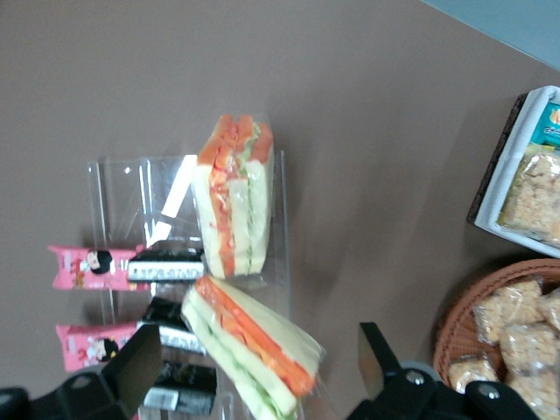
fingertips to the sandwich located at [269, 358] along approach axis: 9.7 cm.
wrist frame vert delta from the gripper axis to the sandwich located at [269, 358]: 7.5 cm down.
